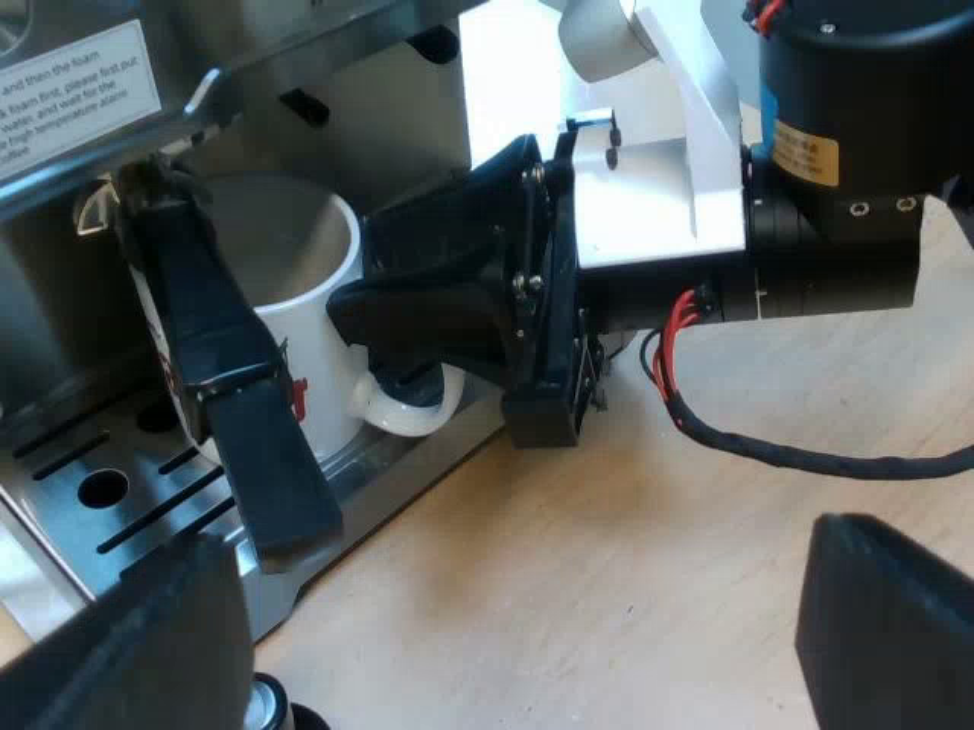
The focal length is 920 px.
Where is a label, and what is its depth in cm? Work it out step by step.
Position in the image: (72, 95)
Endpoints: (50, 52), (87, 142)
Span in pixels = sqrt((87 - 50)^2 + (142 - 52)^2) = 97 px
Real span ≈ 2.3 cm
Depth = focal length * real span / span in pixels = 920 * 2.3 / 97 = 21.8 cm
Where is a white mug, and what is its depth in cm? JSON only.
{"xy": [289, 242], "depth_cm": 37.4}
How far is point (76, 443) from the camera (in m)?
0.383
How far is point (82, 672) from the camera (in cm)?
8.2
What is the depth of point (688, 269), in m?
0.280
